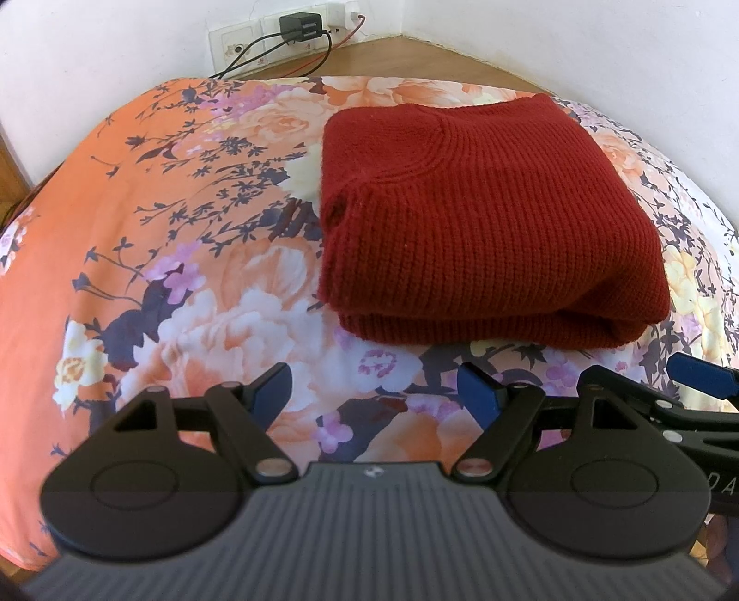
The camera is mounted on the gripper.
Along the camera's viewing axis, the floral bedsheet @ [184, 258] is 23.0 cm out.
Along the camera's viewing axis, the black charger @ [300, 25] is 38.8 cm out.
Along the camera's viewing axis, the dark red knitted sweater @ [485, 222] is 14.3 cm out.
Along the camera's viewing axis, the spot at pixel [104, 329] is 19.0 cm out.
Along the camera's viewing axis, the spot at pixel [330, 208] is 14.2 cm out.
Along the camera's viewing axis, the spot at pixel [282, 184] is 28.1 cm out.
